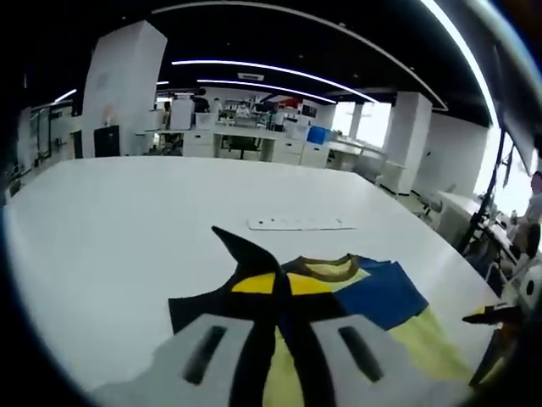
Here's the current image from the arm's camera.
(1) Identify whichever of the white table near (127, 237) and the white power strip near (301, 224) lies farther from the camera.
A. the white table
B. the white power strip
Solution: B
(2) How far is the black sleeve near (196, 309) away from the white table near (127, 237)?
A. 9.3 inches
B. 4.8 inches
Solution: A
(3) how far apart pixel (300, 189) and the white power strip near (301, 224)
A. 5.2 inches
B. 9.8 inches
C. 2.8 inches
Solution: B
